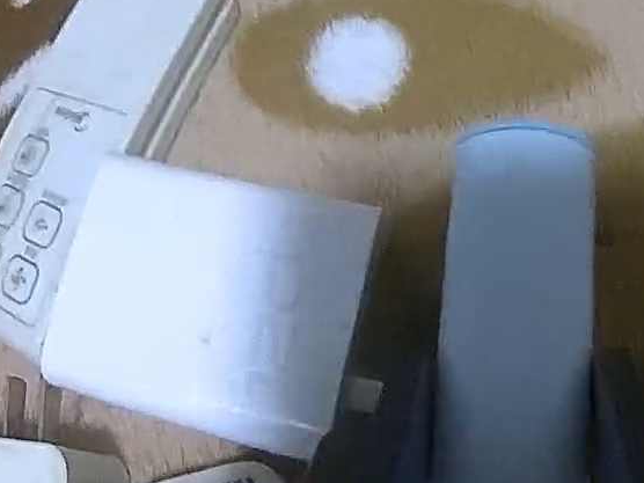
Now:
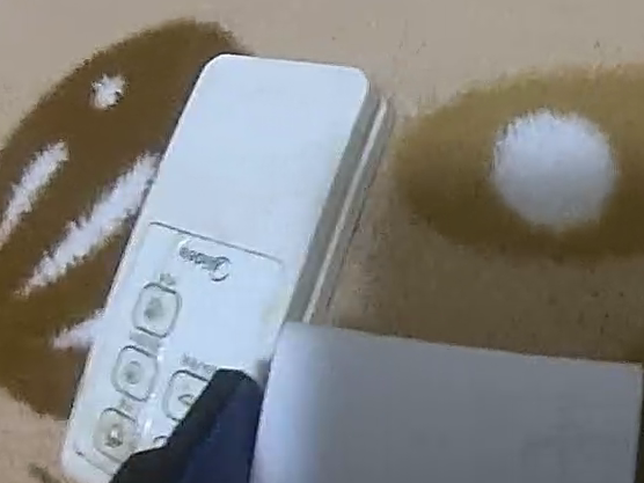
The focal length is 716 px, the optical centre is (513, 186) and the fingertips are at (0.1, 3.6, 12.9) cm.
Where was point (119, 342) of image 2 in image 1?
out of view
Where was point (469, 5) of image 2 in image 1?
out of view
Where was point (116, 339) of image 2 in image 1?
out of view
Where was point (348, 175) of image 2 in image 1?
[191, 51]
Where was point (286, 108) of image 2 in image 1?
out of view
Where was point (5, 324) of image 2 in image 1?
out of view
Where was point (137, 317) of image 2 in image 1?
[15, 162]
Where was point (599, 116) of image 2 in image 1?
[402, 21]
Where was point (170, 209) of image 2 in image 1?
[53, 77]
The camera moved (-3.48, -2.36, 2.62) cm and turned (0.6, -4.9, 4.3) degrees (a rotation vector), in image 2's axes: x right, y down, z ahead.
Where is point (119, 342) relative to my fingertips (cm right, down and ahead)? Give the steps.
Match in image 1: out of view, so can't triangulate
Depth by eye: about 13.6 cm
Right of the camera: about -8.6 cm
Down from the camera: about 3.4 cm
Offset = (right, down, depth) - fingertips = (-8.6, 3.4, 13.6) - (0.1, 3.6, 12.9) = (-8.7, -0.2, 0.7) cm
Would the fingertips close on that exact spot? no
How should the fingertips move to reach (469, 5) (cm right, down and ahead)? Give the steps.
Match in image 1: out of view, so can't triangulate
Depth by eye: about 17.2 cm
Right of the camera: about -1.1 cm
Down from the camera: about -4.5 cm
Offset = (right, down, depth) - fingertips = (-1.1, -4.5, 17.2) - (0.1, 3.6, 12.9) = (-1.2, -8.1, 4.3) cm
Would the fingertips close on that exact spot? no
